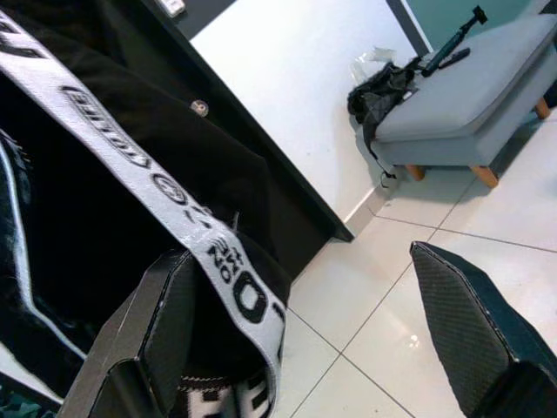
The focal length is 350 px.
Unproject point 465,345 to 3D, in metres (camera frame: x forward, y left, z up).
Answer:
(0.080, -0.043, -0.032)

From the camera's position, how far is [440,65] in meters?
1.198

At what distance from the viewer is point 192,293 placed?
96 mm

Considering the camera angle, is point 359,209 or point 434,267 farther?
point 359,209

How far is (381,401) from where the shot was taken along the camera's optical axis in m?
0.899

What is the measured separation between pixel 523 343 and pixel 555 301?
37.79 inches

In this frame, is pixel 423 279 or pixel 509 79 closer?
pixel 423 279

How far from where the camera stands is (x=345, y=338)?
3.595ft

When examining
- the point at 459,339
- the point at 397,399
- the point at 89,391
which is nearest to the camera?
the point at 89,391

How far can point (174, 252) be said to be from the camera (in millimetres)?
99

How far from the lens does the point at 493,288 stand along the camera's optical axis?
8.3 cm

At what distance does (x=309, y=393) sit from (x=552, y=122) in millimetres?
1161

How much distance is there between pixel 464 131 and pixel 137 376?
107.0 centimetres

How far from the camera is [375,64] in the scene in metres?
1.260

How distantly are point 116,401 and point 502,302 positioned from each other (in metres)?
0.083

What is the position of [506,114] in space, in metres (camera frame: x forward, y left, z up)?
(1.012, -0.661, 0.262)

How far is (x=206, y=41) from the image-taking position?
112.2 cm

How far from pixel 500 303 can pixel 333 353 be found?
110.4 centimetres

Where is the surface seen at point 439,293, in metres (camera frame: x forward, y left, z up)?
(0.095, -0.044, -0.024)

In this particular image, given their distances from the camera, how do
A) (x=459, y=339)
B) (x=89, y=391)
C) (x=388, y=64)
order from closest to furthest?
(x=89, y=391) → (x=459, y=339) → (x=388, y=64)

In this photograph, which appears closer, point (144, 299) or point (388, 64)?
point (144, 299)

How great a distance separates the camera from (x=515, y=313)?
3.06 inches

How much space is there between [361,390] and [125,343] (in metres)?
1.035
